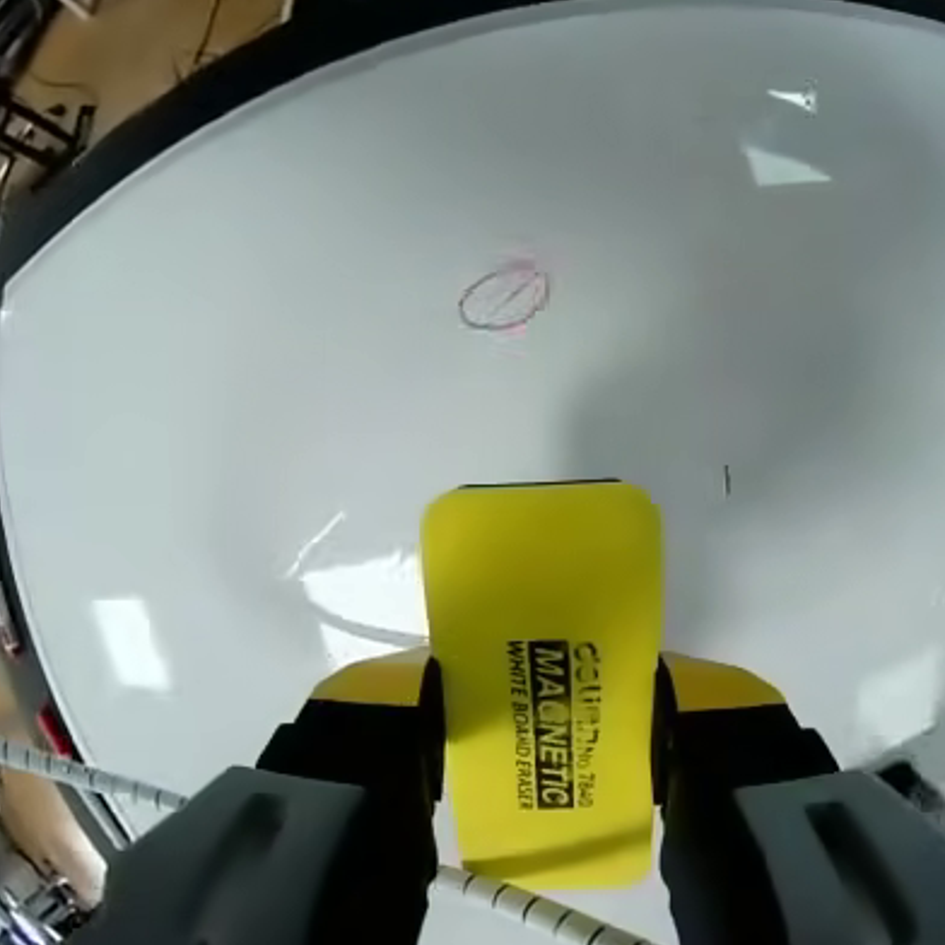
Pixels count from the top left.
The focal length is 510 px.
Estimate the real-world distance between the red circle located at column 505, row 297 and the yellow eraser located at column 541, row 599.
[A] 12 cm [B] 19 cm
[A]
how wide would u say the red circle is
[A] 3 cm [B] 14 cm [C] 7 cm [D] 2 cm
[A]
